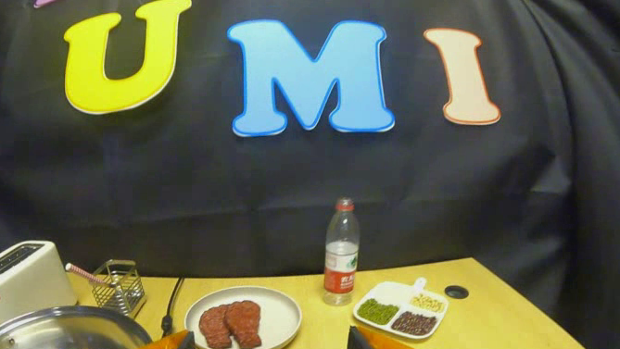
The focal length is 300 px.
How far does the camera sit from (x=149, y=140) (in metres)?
0.583

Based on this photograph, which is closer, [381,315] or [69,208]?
[381,315]

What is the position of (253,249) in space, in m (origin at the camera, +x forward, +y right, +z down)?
(0.647, -0.127, 0.193)

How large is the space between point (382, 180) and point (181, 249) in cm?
49.9

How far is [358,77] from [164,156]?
0.471 metres

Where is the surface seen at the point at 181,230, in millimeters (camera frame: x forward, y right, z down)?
(617, -291, 141)

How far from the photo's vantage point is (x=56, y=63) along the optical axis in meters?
0.497

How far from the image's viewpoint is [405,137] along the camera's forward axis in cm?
66.0

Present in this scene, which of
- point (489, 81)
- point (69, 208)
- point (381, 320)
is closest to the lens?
point (381, 320)

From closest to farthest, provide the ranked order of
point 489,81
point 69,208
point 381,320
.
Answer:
point 381,320, point 69,208, point 489,81

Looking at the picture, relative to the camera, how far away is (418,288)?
0.534m

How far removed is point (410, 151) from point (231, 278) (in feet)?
1.774

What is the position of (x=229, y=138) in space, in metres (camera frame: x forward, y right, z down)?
(0.614, -0.169, -0.090)

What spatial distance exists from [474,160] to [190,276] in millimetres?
781

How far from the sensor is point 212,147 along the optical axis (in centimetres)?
61.0

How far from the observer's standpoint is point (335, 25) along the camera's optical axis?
2.015ft

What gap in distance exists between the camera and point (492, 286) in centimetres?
53.6

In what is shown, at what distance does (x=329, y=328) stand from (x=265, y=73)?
582mm

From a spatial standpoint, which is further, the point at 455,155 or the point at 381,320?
the point at 455,155

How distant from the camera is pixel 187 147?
600 millimetres

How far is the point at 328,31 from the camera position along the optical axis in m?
0.615

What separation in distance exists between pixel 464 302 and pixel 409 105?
497 millimetres
